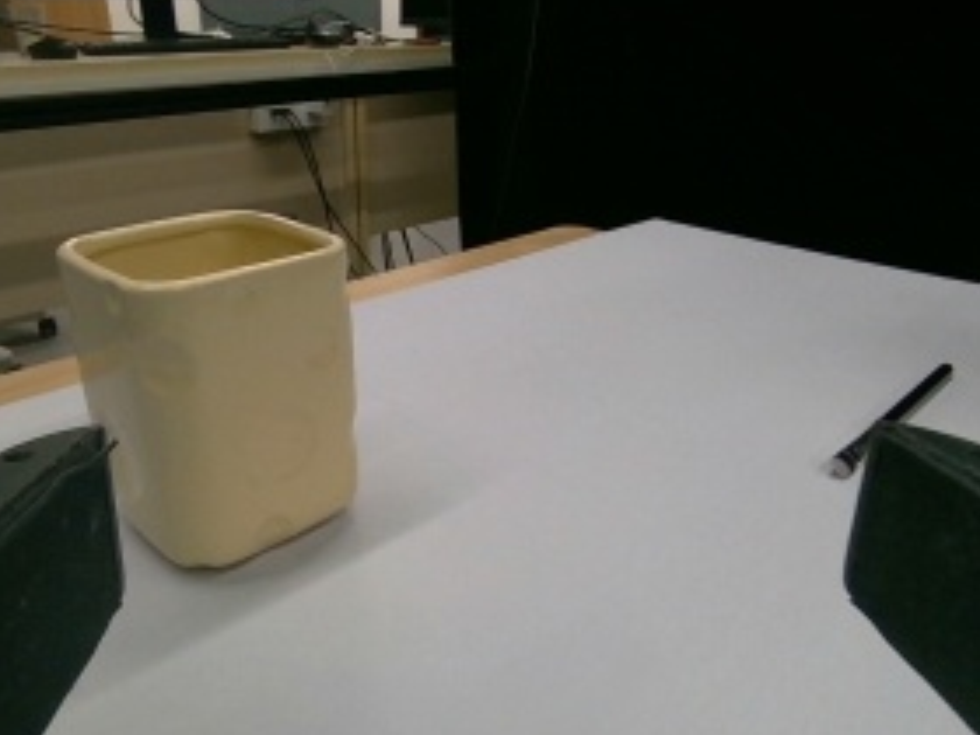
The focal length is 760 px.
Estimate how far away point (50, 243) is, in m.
1.406
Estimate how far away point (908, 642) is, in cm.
8.0
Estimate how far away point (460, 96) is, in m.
1.549
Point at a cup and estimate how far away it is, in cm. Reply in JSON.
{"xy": [211, 316], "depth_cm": 23.0}
